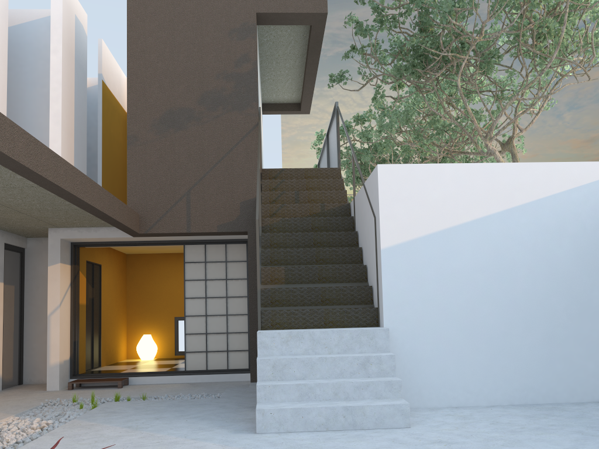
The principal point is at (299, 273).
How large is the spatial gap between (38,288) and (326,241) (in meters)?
4.65

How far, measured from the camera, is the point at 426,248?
4767 mm

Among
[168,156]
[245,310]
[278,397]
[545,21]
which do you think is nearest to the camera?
[278,397]

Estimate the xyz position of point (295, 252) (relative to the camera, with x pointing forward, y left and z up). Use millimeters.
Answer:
(5640, 42, 223)

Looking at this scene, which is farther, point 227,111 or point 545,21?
point 227,111

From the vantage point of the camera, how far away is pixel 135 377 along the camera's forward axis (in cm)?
728

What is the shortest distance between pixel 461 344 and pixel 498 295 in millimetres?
570

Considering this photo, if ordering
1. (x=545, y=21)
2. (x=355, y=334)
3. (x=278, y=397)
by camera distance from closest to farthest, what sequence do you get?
(x=278, y=397), (x=355, y=334), (x=545, y=21)

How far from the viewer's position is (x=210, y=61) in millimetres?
7003

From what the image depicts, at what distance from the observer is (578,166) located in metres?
4.90

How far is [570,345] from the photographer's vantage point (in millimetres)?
4761

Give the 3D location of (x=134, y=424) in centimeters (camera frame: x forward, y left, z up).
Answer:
(429, 137, -125)

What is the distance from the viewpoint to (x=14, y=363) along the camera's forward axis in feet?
24.5

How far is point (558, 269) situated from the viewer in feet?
15.8

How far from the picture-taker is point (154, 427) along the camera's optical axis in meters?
4.15

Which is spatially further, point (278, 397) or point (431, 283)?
point (431, 283)

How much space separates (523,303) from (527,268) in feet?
1.06

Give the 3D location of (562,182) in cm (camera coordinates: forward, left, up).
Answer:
(488, -248, 86)

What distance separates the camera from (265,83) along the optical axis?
381 inches

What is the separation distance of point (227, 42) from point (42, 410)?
517cm

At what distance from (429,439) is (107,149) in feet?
25.7

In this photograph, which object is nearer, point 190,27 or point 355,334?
point 355,334

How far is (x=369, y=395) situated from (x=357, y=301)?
124 cm
